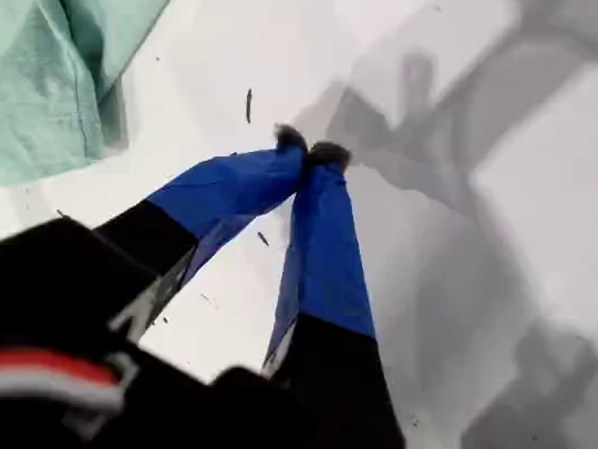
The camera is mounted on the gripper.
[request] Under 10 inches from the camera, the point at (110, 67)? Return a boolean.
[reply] True
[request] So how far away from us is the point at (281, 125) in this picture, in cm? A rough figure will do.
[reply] 18
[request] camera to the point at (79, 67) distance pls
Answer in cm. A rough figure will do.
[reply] 22
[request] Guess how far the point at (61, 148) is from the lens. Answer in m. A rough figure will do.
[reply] 0.24
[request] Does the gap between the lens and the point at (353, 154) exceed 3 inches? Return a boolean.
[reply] True
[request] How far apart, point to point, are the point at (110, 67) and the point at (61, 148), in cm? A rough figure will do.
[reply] 4
